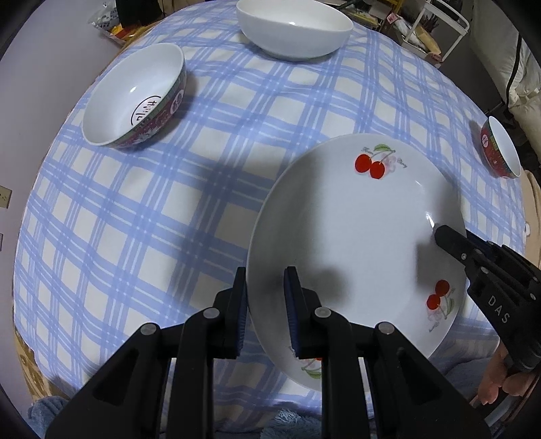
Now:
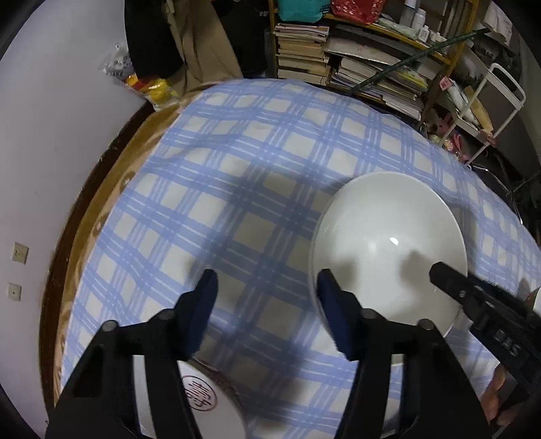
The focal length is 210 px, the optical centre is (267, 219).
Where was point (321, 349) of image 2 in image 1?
[252, 67]
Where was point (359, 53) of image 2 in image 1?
out of view
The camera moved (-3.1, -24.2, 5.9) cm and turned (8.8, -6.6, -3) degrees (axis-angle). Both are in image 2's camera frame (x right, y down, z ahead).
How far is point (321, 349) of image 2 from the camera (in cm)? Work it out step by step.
Same point in image 1: (252, 67)
Lens distortion: too large to triangulate
Estimated depth: about 14.5 cm
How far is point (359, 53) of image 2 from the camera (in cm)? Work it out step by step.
Same point in image 1: out of view, so can't triangulate
Estimated depth: about 53.3 cm
